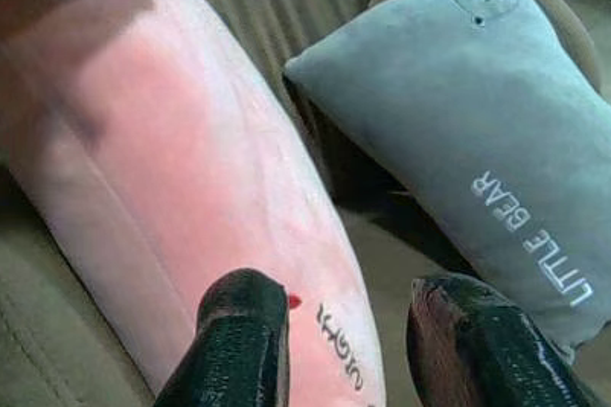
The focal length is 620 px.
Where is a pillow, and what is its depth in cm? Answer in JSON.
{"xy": [451, 83], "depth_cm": 57.5}
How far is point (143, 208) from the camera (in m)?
0.328
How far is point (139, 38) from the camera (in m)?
0.328
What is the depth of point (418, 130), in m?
0.583
